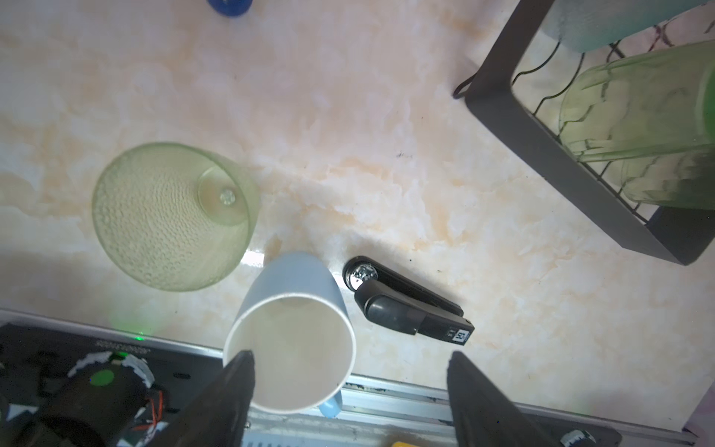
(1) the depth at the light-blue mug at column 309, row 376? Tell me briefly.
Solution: Somewhere near 18.1 cm.
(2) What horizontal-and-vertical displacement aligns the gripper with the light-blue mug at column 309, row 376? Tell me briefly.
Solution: I'd say 2.6 cm to the left and 8.6 cm down.
